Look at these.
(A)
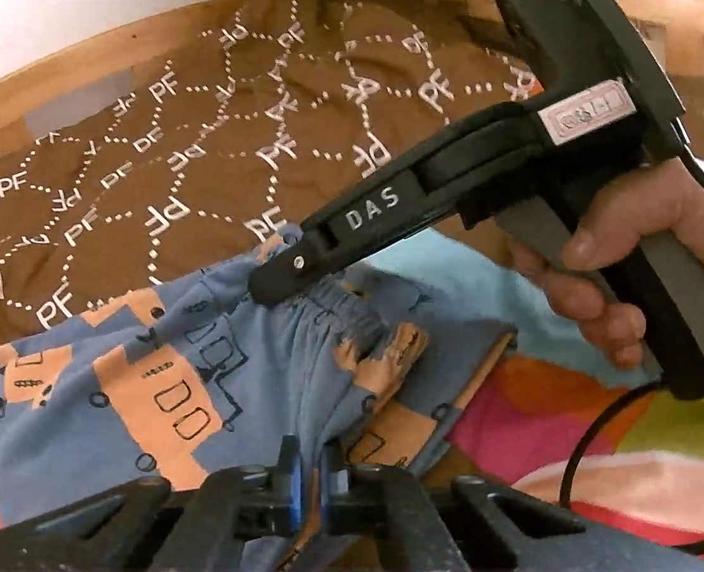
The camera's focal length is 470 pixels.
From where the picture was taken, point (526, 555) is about 60 millimeters away.
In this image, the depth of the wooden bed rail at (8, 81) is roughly 375 millimeters.
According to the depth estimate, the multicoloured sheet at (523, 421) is 187 millimeters from the camera.
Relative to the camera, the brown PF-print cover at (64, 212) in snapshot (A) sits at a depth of 356 millimeters.
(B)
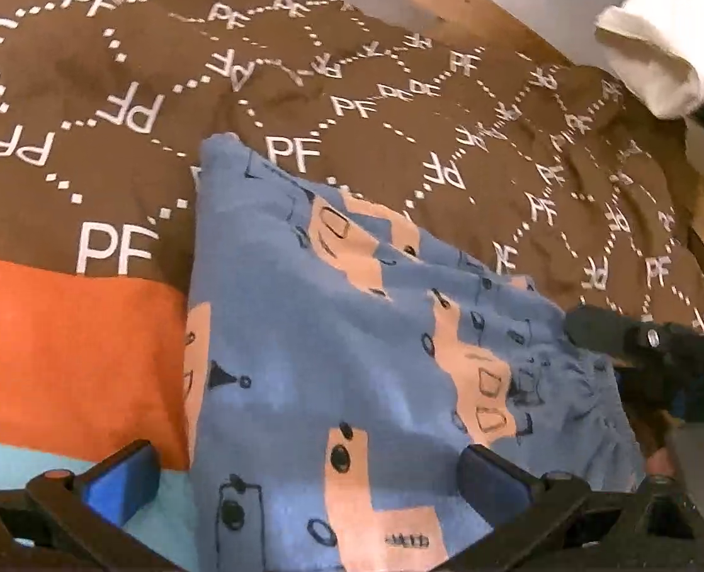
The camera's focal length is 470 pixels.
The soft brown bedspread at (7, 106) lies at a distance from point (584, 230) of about 400 millimeters.
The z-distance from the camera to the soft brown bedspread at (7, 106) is 162 millimeters.
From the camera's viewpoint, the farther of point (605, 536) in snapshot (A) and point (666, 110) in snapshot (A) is point (666, 110) in snapshot (A).
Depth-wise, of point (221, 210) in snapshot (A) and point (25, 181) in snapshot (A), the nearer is point (221, 210) in snapshot (A).
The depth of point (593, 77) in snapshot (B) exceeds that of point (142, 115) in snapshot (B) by 241 millimeters.
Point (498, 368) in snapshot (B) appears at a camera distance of 192 millimeters.
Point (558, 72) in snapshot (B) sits 460 millimeters from the camera.
